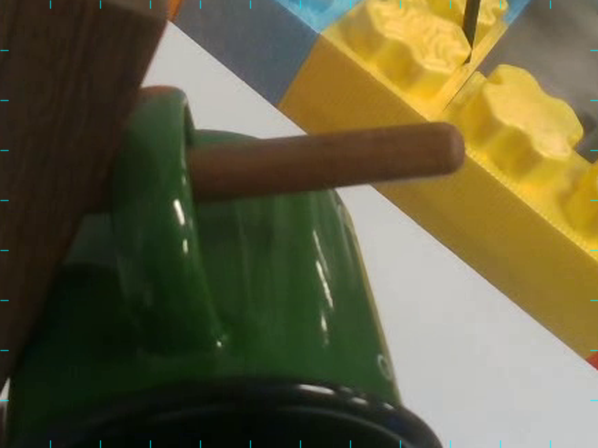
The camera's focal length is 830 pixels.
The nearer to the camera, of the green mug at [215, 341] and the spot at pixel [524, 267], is the green mug at [215, 341].
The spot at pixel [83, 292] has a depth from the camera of one hundred thirty-six millimetres.
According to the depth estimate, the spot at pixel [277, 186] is one hundred twenty millimetres from the camera.
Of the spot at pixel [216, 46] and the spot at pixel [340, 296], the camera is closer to the spot at pixel [340, 296].
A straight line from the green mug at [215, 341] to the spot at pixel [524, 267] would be eight hundred nineteen millimetres long.
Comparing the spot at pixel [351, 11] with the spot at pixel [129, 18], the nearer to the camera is the spot at pixel [129, 18].
